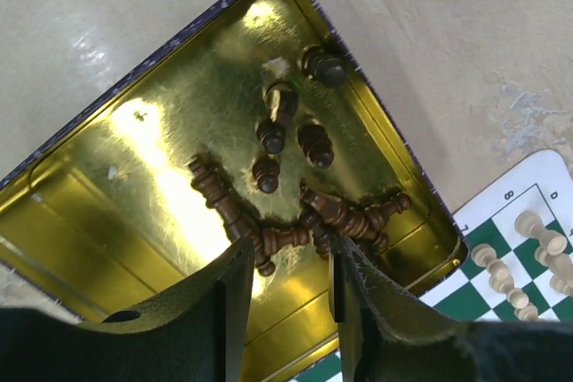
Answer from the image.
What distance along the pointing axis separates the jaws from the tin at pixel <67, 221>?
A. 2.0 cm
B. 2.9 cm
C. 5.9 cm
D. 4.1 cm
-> D
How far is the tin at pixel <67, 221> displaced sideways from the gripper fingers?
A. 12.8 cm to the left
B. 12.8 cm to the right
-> A
